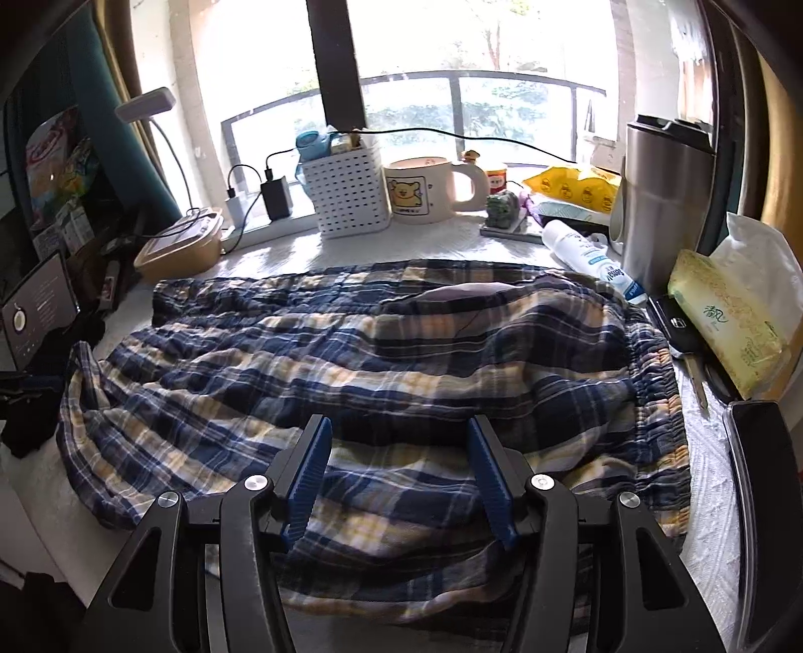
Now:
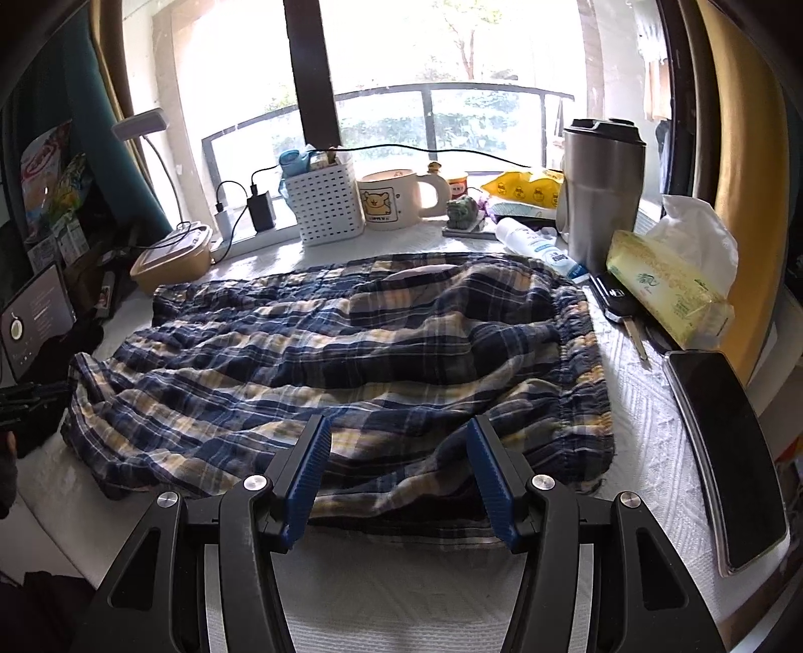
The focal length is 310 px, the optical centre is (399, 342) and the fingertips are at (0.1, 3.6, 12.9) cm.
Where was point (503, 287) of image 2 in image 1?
[571, 322]
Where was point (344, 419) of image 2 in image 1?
[366, 499]
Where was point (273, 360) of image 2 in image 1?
[278, 390]
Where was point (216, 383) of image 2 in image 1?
[212, 413]
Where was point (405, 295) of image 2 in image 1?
[447, 322]
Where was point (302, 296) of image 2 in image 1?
[317, 306]
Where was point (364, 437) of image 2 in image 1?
[393, 530]
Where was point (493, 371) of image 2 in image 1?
[560, 446]
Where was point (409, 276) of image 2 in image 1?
[454, 298]
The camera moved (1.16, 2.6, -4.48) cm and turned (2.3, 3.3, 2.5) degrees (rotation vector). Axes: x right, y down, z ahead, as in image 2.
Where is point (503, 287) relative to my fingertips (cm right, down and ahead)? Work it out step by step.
Same point in image 1: (571, 322)
Lens distortion: too large to triangulate
Estimated depth ≈ 18.4 cm
Right of the camera ≈ 6.5 cm
Down from the camera ≈ -3.4 cm
Offset = (right, down, depth) - fingertips = (6.5, -3.4, 18.4) - (0.1, 3.6, 12.9) = (6.4, -7.0, 5.5) cm
Is that point where the fingertips would close? no
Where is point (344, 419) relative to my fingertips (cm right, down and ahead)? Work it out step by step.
Same point in image 1: (366, 499)
Lens distortion: too large to triangulate
Estimated depth ≈ 15.1 cm
Right of the camera ≈ -2.8 cm
Down from the camera ≈ 3.9 cm
Offset = (right, down, depth) - fingertips = (-2.8, 3.9, 15.1) - (0.1, 3.6, 12.9) = (-2.9, 0.3, 2.2) cm
Is that point where the fingertips would close? no
